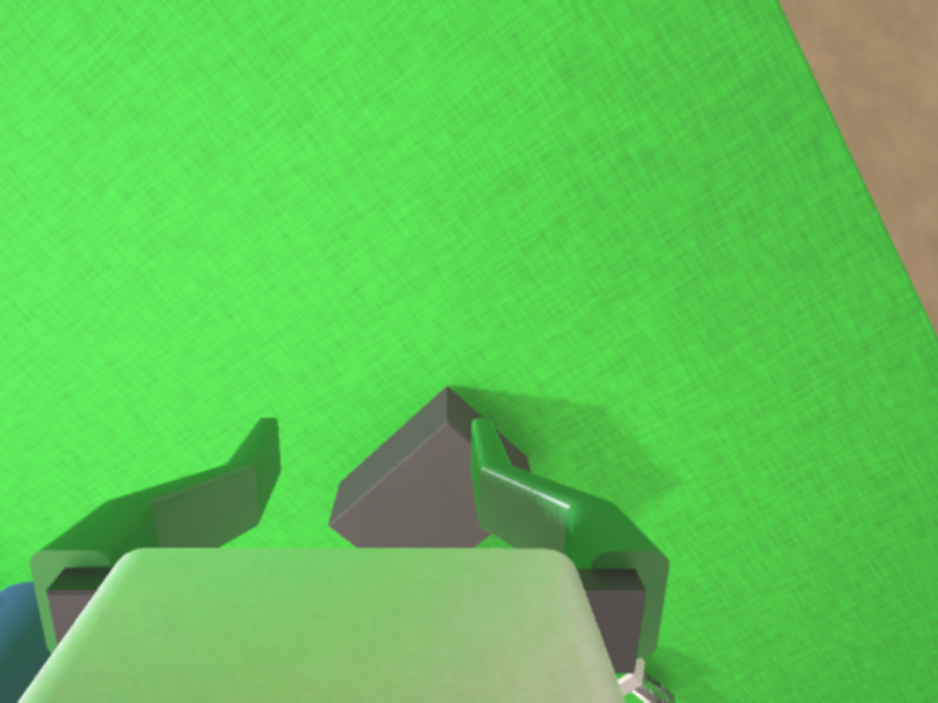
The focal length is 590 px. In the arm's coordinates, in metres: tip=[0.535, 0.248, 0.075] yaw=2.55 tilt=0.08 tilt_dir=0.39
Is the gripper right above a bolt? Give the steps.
Bolt: at (645, 685)
Spot straight below the gripper: (402, 314)
Gap right in the picture ~ 0.120 m
Gap up in the picture ~ -0.186 m
Picture right, in the arm's axes = (cos(yaw), sin(yaw)) = (cos(2.55), sin(2.55)) = (-0.830, 0.558)
Picture up, in the arm's axes = (-sin(yaw), cos(yaw)) = (-0.558, -0.830)
Move = gap right * picture right + gap up * picture up = 0.120 * (-0.830, 0.558) + (-0.186) * (-0.558, -0.830) = (0.004, 0.221) m
New position = tip + move = (0.535, 0.248) + (0.004, 0.221) = (0.539, 0.469) m
Length of the move = sqrt(0.004**2 + 0.221**2) = 0.221 m
Lined up (within 0.02 m)? 0.221 >= 0.02, so no
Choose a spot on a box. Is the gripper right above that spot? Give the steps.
Box: at (418, 483)
Spot straight below the gripper: (402, 314)
Gap right in the picture ~ 0.008 m
Gap up in the picture ~ -0.061 m
Picture right, in the arm's axes = (cos(yaw), sin(yaw)) = (cos(2.55), sin(2.55)) = (-0.830, 0.558)
Picture up, in the arm's axes = (-sin(yaw), cos(yaw)) = (-0.558, -0.830)
Move = gap right * picture right + gap up * picture up = 0.008 * (-0.830, 0.558) + (-0.061) * (-0.558, -0.830) = (0.027, 0.055) m
New position = tip + move = (0.535, 0.248) + (0.027, 0.055) = (0.562, 0.303) m
Length of the move = sqrt(0.027**2 + 0.055**2) = 0.061 m
Lined up (within 0.02 m)? 0.061 >= 0.02, so no
